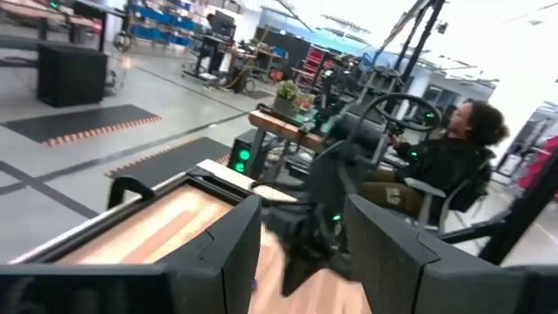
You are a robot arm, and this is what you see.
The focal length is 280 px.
The surface at (x=201, y=40) and the surface at (x=142, y=88): distance? Roughly 1.65 meters
How much distance lies between the surface at (x=327, y=145) and the surface at (x=71, y=30), point to point? Roughly 4.05 meters
Tell me which of the surface at (x=327, y=145) and the surface at (x=135, y=62) is more distant from the lens. The surface at (x=135, y=62)
Tell me the distance from the camera to the surface at (x=142, y=88). Roughly 4.39 meters
